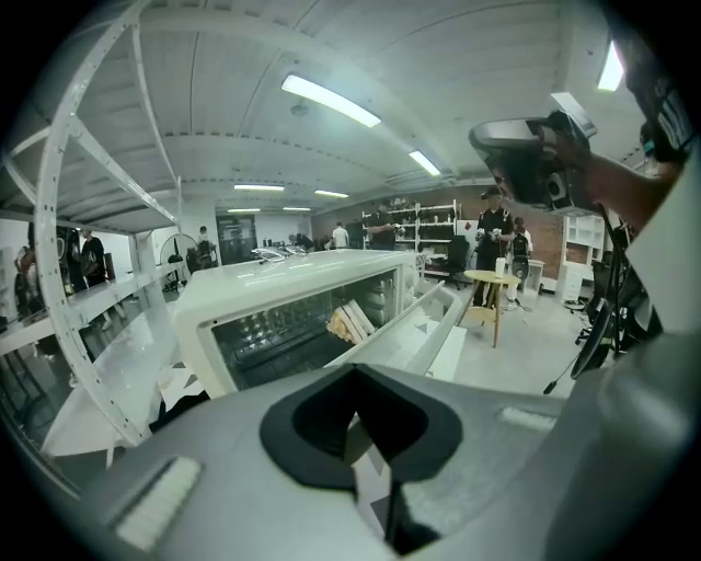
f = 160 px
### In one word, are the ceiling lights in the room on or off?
On

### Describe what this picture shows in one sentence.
A fisheye view over a grey gripper shows a white oven with its door open and something inside, in a large room with metal shelving, a small round table and several people in the background.

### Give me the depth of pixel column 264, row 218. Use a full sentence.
Seen from the camera, pixel column 264, row 218 lies at a depth of 473cm.

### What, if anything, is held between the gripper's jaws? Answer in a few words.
Nothing, it's empty

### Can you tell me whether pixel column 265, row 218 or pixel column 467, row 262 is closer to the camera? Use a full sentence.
Depth-wise, of pixel column 265, row 218 and pixel column 467, row 262, the nearer is pixel column 467, row 262.

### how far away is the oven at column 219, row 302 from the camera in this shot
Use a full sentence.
The oven at column 219, row 302 appears at a camera distance of 12cm.

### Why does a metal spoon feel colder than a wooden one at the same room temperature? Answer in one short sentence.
Metal conducts heat away from your hand faster than wood does.

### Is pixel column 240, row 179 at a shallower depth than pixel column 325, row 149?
no

